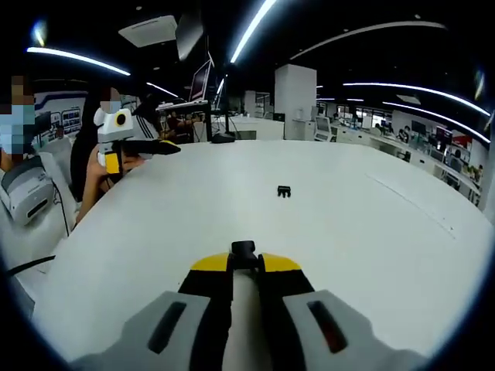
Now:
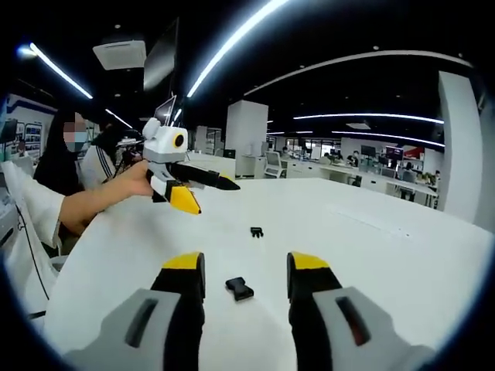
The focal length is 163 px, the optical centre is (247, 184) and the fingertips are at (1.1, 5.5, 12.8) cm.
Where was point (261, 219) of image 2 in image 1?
[290, 179]
